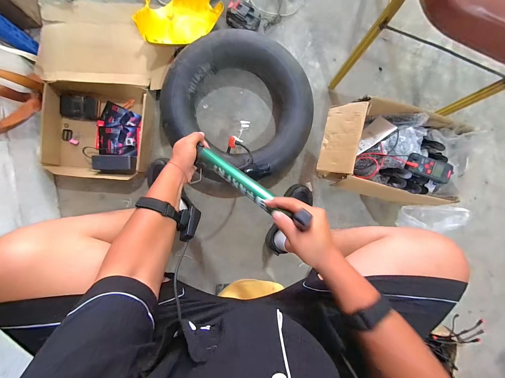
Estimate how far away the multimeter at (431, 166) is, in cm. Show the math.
Opposite edges: (407, 159), (451, 176)
Actual size ≈ 12.9 cm
Size in the image = √((451 − 407)² + (176 − 159)²) = 47 px
Focal length ≈ 220 px
Distance from the camera = focal length × actual size ÷ size in the image = 220 × 12.9 ÷ 47 = 60.4 cm
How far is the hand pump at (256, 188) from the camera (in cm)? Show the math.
Opposite edges: (196, 153), (310, 226)
Actual size ≈ 25.2 cm
Size in the image = √((310 − 196)² + (226 − 153)²) = 135 px
Distance from the camera = focal length × actual size ÷ size in the image = 220 × 25.2 ÷ 135 = 41.1 cm
